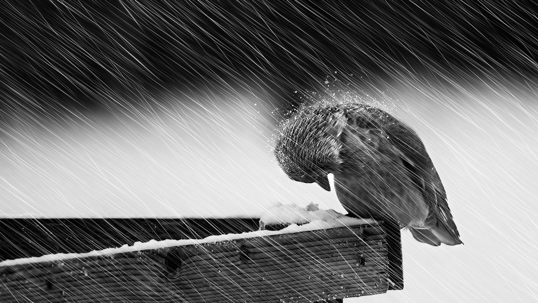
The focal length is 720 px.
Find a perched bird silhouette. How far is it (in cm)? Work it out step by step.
Location: (368, 166)
Endpoints: (291, 118), (460, 241)
Span in the image = √((460 − 291)² + (241 − 118)²) = 209 px
Actual span ≈ 13.3 cm
Depth = focal length × actual span / span in the image = 720 × 13.3 / 209 = 45.8 cm
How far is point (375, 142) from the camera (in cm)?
44.9
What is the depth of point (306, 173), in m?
0.469
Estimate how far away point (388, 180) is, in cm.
44.7
